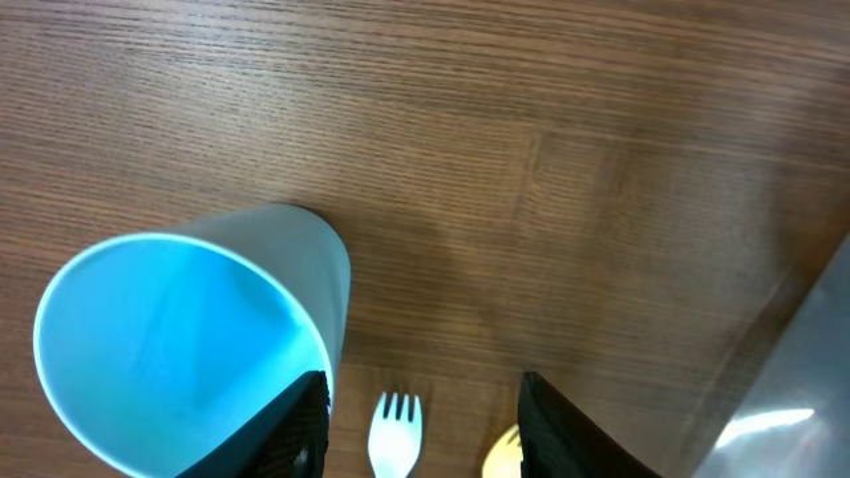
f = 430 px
Distance and direction, both horizontal and vertical, from the gripper's aim to the fork @ (x=396, y=426)? Tell me briefly.
Go 14 mm to the left and 101 mm down.
What is the remaining forward travel for the fingers to reach the fork @ (x=396, y=426)? Tell me briefly.
About 77 mm along the axis.
